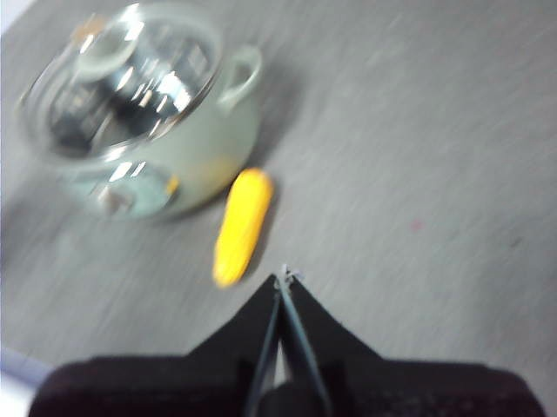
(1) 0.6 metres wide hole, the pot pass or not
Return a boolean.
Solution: True
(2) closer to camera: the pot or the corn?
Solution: corn
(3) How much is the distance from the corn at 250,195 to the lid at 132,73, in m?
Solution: 0.216
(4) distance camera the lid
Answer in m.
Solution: 0.478
